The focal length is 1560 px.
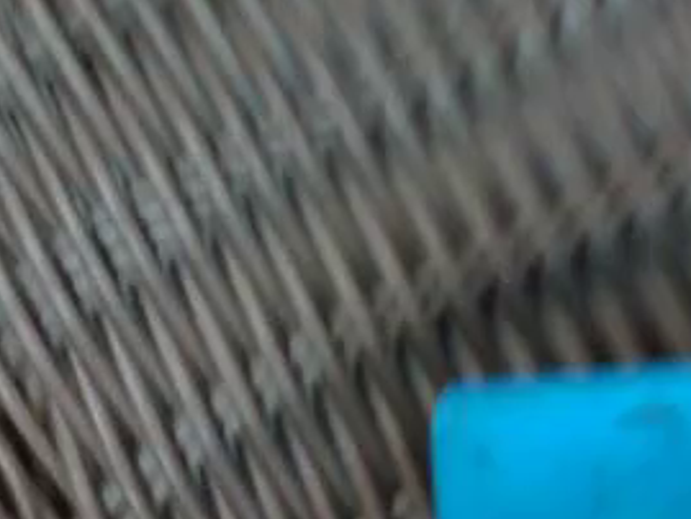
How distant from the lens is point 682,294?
0.580 feet

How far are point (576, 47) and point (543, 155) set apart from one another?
0.49 inches

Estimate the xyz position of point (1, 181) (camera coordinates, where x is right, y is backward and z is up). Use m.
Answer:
(-0.041, -0.183, 0.009)

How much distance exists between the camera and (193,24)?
0.182 meters

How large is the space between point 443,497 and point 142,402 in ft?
0.204

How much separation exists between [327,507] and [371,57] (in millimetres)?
52

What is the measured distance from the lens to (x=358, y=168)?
0.591 ft

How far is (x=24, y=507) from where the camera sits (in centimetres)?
18.1

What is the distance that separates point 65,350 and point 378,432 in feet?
0.125

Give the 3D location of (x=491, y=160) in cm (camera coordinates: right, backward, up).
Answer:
(1.7, -17.9, 1.1)

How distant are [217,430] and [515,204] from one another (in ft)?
0.141

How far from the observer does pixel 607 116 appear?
17.8 cm

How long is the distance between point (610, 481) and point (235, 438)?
6.4cm

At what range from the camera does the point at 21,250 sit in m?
0.183

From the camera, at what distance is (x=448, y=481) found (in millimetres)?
128

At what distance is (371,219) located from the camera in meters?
0.180

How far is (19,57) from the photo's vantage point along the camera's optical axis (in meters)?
0.183

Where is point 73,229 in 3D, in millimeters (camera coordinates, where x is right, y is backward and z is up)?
(-32, -182, 3)
